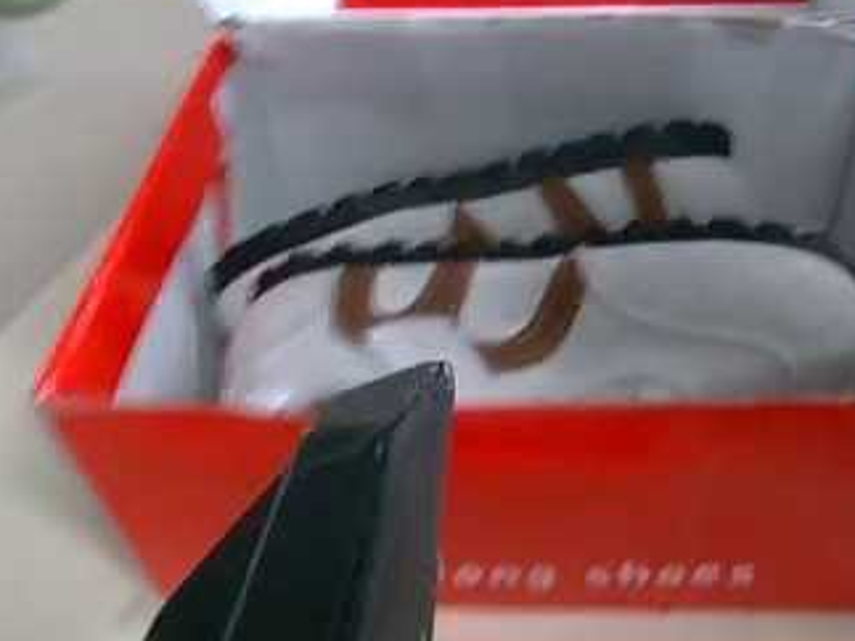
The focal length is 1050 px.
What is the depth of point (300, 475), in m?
0.074
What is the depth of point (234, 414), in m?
0.208
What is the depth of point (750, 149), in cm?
32.0
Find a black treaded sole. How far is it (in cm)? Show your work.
Location: (652, 141)
Opposite edges: (219, 260), (717, 126)
Span in pixels = sqrt((717 - 219)**2 + (260 - 126)**2) = 516 px
Actual span ~ 14.8 cm
Distance from the camera = focal length * actual span / span in pixels = 1050 * 14.8 / 516 = 30.1 cm
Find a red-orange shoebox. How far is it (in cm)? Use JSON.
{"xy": [652, 533], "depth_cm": 24.1}
